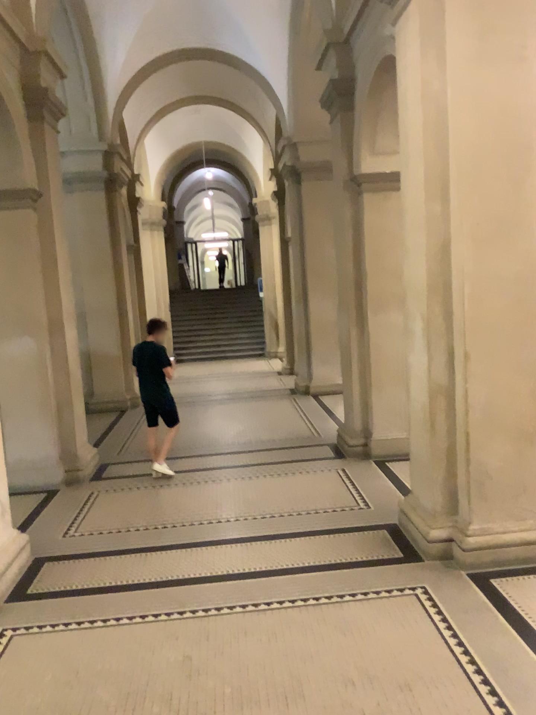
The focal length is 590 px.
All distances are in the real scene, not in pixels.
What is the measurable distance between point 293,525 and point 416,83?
3.49 meters

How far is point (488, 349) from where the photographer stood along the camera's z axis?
4.06 m

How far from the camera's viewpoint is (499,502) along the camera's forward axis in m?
4.15

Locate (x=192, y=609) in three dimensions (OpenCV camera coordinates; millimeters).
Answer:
(-493, 1633, 3812)

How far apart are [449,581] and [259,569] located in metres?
1.32

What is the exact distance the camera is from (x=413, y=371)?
4.54 meters

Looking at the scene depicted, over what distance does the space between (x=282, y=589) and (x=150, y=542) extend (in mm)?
1344

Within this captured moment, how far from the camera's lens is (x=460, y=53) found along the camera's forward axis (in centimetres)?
384

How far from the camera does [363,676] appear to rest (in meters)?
3.05

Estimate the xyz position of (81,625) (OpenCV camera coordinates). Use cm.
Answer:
(-118, 169, 370)

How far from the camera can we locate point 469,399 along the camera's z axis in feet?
13.8

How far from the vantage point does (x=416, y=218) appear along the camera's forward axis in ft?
14.1

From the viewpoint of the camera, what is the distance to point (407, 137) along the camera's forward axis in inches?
166

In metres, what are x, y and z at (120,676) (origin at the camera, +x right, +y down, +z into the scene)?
(-0.80, 1.72, 3.17)

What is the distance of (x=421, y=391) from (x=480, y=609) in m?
1.53

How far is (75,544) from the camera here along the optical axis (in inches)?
190

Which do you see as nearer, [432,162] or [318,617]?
[318,617]

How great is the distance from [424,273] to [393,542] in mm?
2046

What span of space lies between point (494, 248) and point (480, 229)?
0.16m
